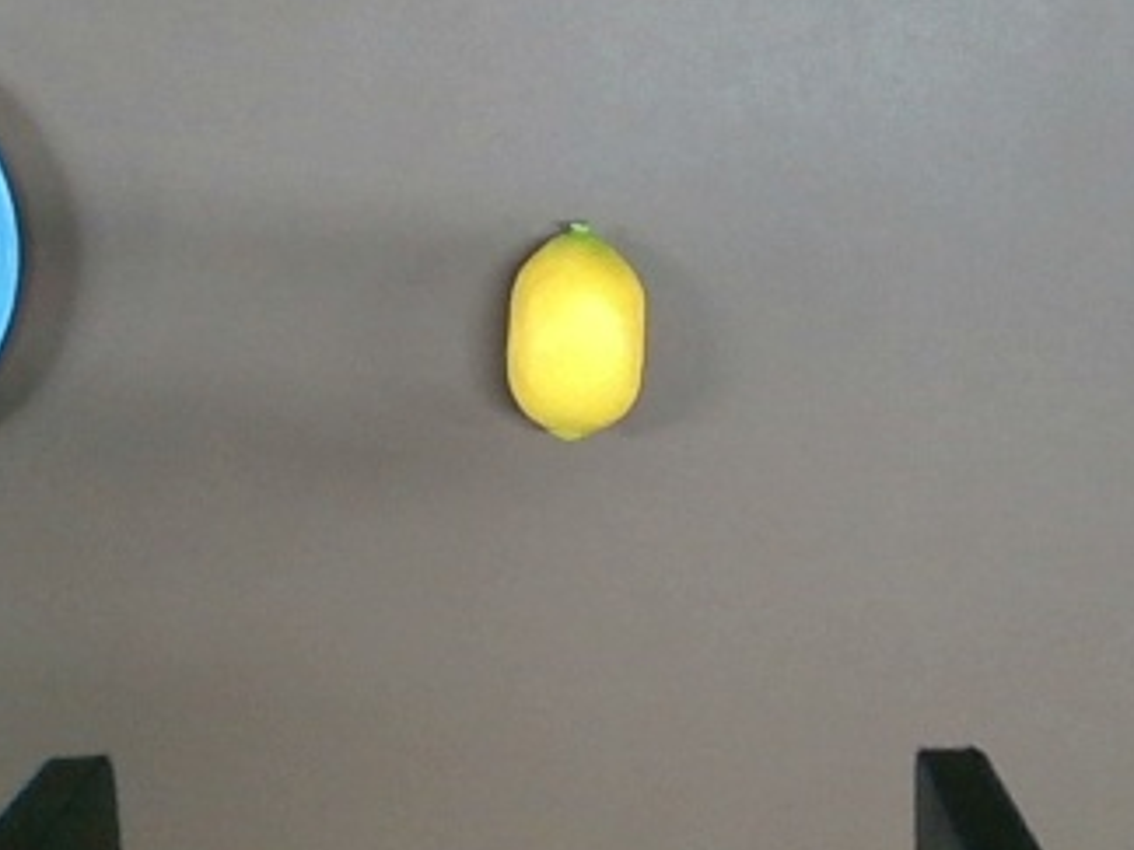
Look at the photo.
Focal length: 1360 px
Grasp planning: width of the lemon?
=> about 6.1 centimetres
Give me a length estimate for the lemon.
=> about 9.1 centimetres
